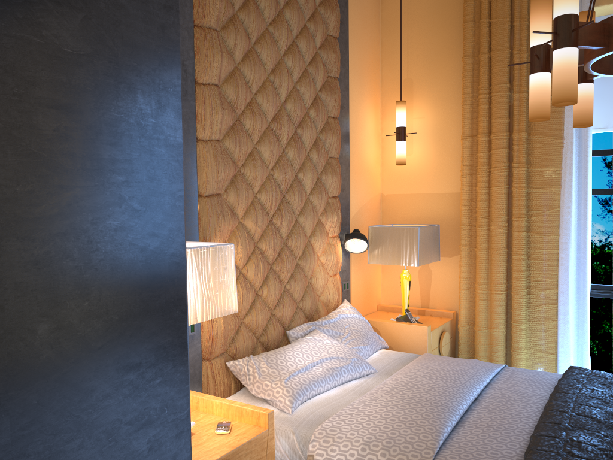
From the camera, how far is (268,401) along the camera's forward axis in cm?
282

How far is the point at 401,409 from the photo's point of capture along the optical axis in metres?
2.57

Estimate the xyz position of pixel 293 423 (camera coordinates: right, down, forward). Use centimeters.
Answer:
(-6, 89, 258)

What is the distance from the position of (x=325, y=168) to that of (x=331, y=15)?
3.58 feet

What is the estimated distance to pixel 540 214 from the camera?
3.97 meters

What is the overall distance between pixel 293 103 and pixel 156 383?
2690 mm

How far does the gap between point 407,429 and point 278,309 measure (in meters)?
1.24

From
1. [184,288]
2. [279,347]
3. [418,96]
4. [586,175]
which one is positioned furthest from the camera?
[418,96]

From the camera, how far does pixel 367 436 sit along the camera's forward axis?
237cm

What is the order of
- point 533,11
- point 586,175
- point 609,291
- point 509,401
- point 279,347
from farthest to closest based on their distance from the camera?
point 609,291 → point 586,175 → point 279,347 → point 509,401 → point 533,11

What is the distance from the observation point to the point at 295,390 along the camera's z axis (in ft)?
9.06

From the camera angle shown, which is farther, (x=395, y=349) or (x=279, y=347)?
(x=395, y=349)

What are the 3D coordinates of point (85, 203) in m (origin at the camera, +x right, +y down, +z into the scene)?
(-0.37, -0.06, 0.89)

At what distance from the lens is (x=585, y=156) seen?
3841 mm

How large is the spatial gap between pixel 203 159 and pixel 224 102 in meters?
0.35

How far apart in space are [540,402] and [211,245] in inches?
73.7

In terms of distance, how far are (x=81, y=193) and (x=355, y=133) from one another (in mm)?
3681

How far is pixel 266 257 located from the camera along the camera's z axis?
3.28 metres

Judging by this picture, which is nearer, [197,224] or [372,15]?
[197,224]

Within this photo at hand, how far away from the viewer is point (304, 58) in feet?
11.8

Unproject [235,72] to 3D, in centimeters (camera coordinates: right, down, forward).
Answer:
(-40, -95, 298)

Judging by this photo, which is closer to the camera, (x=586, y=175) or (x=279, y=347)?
(x=279, y=347)

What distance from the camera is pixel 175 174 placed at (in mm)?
1061
